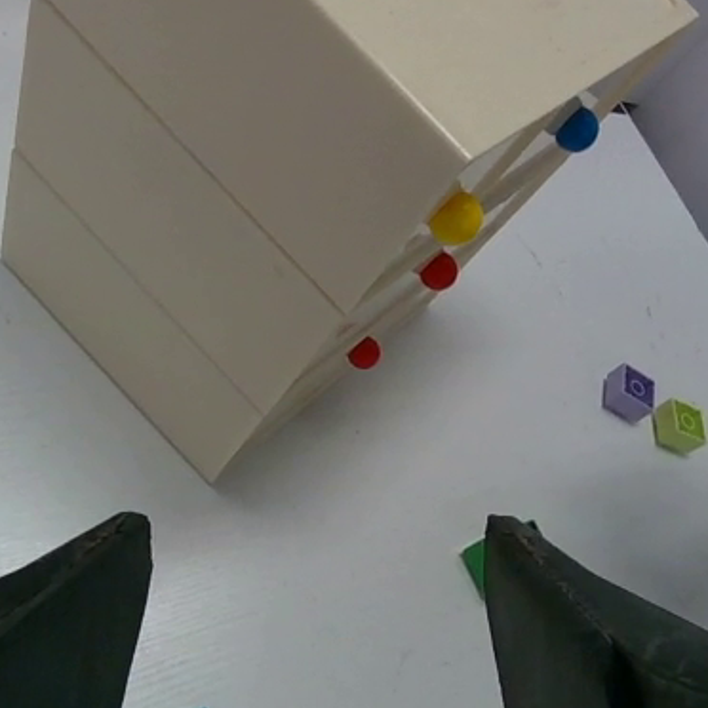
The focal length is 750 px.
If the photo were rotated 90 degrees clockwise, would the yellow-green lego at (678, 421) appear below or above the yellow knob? below
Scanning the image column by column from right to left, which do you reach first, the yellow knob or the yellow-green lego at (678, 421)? the yellow-green lego
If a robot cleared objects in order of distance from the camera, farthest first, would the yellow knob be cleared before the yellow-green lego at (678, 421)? no
